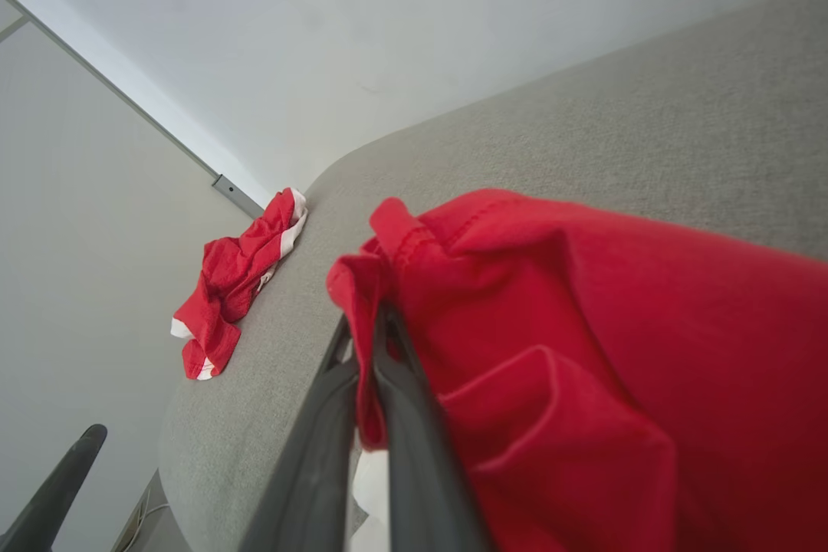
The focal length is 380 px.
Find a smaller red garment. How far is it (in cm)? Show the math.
Pixel: (243, 257)
Edges: (183, 361), (280, 192)
Span in pixels = √((280 - 183)² + (361 - 192)²) = 195 px
Actual span ≈ 23.6 cm
Distance from the camera = focal length · actual span / span in pixels = 380 · 23.6 / 195 = 46.0 cm
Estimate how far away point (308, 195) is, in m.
0.525
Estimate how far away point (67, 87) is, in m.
0.809
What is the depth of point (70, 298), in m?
0.820
